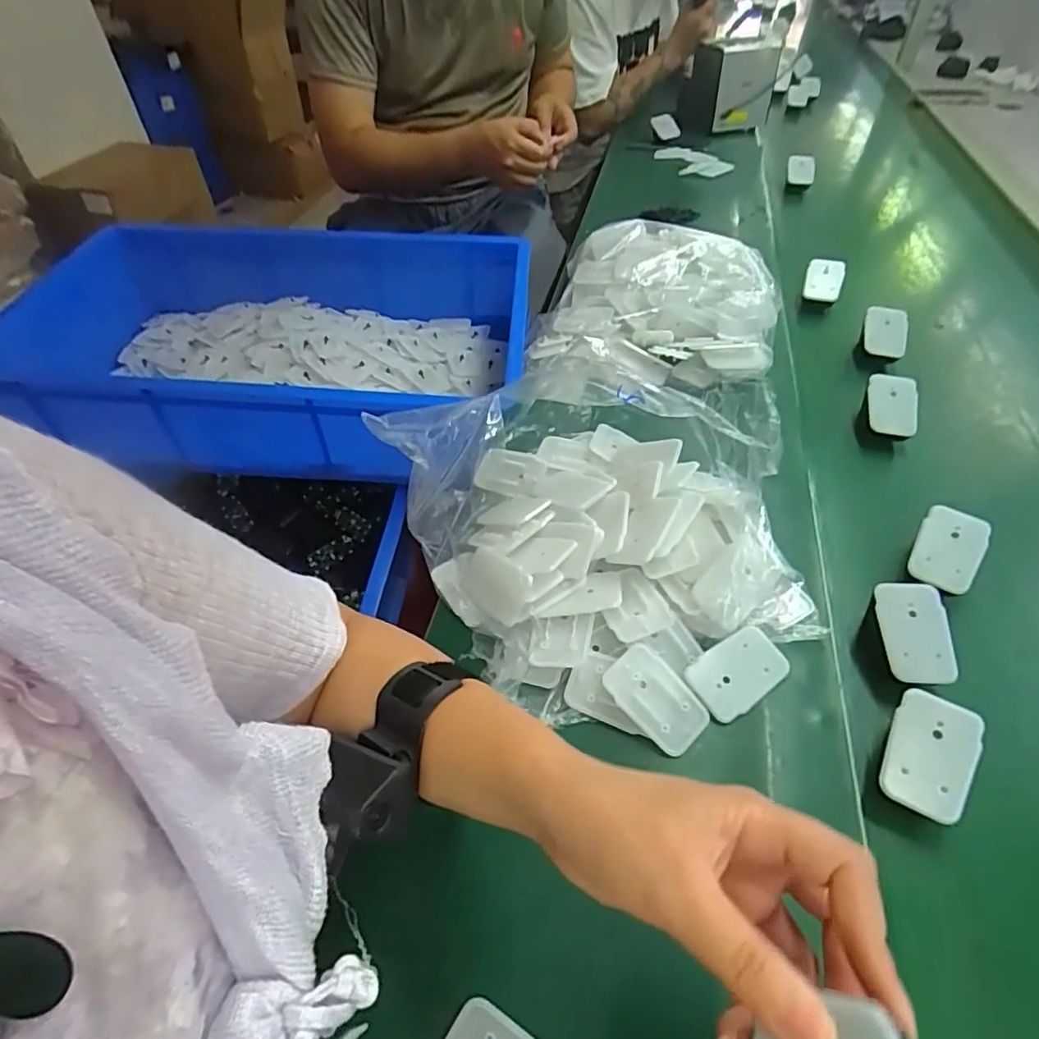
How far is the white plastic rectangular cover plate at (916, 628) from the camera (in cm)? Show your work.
Opposite edges: (904, 583), (926, 685)
Actual span ~ 7.2 cm
Span in the image = sqrt((926 - 904)**2 + (685 - 583)**2) = 104 px
Focal length ~ 590 px
Depth = focal length * actual span / span in the image = 590 * 7.2 / 104 = 40.8 cm
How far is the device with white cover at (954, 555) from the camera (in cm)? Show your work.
Opposite edges: (964, 512), (934, 587)
Actual span ~ 6.2 cm
Span in the image = sqrt((964 - 934)**2 + (587 - 512)**2) = 81 px
Depth = focal length * actual span / span in the image = 590 * 6.2 / 81 = 45.2 cm
